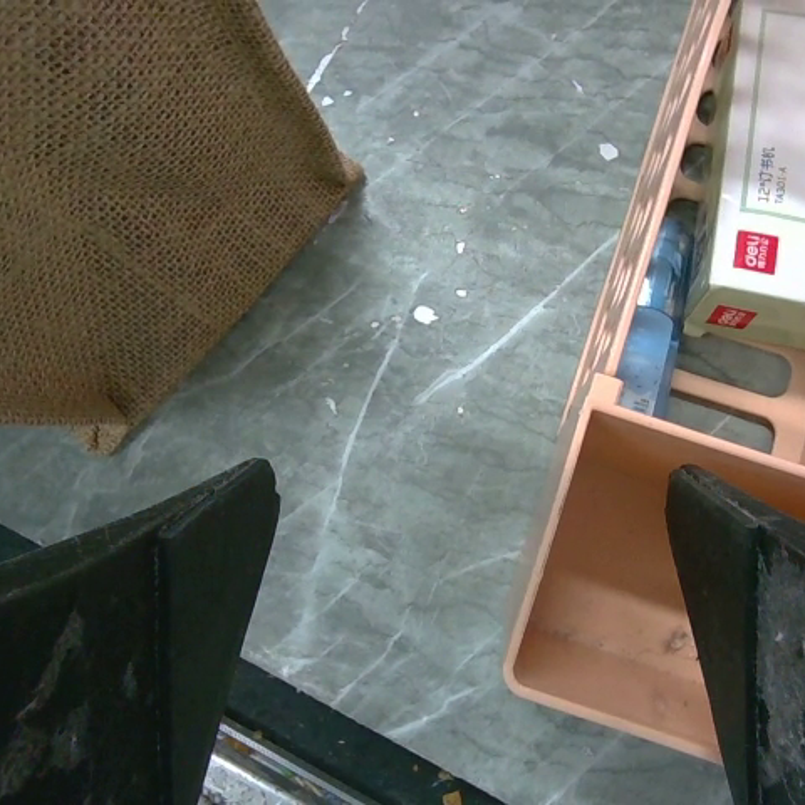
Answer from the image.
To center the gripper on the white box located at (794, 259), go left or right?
I'm going with right.

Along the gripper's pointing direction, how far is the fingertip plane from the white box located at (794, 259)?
Something like 75mm.

